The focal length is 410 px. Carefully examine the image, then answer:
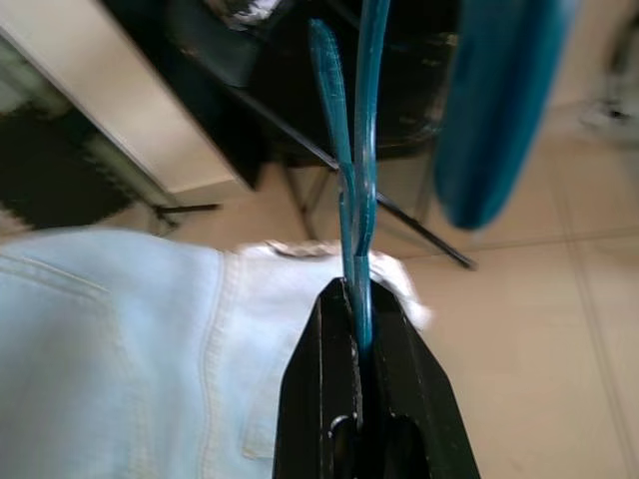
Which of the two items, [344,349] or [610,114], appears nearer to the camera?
[344,349]

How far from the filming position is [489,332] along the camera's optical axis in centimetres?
82.8

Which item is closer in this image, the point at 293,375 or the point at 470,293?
the point at 293,375

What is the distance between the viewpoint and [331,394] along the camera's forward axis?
0.215 feet

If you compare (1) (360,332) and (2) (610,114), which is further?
(2) (610,114)

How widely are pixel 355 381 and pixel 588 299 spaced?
0.903 metres

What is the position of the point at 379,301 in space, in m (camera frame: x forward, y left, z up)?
(0.084, -0.012, -0.015)

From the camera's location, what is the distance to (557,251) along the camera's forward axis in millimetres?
847

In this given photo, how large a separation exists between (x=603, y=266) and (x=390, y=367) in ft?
3.047

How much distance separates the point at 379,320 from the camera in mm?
79

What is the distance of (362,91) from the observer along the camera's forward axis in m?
0.080

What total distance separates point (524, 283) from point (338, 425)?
893 mm

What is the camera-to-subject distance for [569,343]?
30.70 inches

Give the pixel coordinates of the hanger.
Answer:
(358, 200)

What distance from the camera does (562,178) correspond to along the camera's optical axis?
913mm

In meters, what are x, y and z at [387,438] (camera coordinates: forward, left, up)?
(0.064, -0.010, -0.033)

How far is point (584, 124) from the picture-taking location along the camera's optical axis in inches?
37.97
